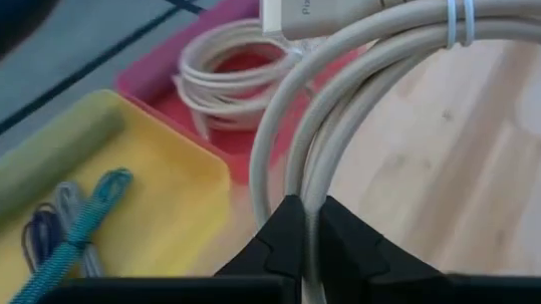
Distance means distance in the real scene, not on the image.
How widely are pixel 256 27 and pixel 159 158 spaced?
191 millimetres

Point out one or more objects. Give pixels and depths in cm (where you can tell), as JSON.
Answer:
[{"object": "blue-green cable", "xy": [68, 244]}, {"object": "plug", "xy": [323, 4], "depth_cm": 9.8}, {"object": "white tie", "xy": [459, 8]}]

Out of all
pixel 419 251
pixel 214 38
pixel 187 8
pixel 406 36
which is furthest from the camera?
pixel 187 8

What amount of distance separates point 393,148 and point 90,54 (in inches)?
79.26

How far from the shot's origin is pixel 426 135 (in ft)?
1.179

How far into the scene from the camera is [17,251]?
12.28 inches

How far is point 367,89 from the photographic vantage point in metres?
0.094

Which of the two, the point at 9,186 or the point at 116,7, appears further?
the point at 116,7

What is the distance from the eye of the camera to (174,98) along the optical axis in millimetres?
412

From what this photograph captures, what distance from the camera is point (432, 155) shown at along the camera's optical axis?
0.343 m

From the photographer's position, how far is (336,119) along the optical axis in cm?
9.7

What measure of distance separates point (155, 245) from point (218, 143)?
125 millimetres

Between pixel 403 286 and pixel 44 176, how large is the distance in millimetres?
381

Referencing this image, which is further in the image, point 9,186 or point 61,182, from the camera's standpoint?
point 61,182

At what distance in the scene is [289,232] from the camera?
0.077 meters

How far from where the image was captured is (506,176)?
32.2 cm

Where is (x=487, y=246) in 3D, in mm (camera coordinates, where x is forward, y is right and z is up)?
(282, 194, -85)

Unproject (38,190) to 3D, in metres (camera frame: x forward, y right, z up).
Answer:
(0.334, -0.236, -0.039)
